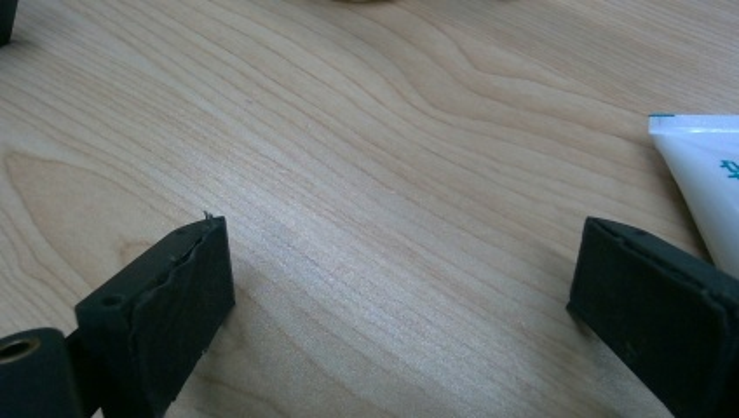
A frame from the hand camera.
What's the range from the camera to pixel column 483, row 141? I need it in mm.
roughly 122 mm
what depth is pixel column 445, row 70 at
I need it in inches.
roughly 5.4 in
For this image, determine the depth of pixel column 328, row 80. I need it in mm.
roughly 135 mm
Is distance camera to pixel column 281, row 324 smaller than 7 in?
yes
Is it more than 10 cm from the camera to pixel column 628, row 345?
no
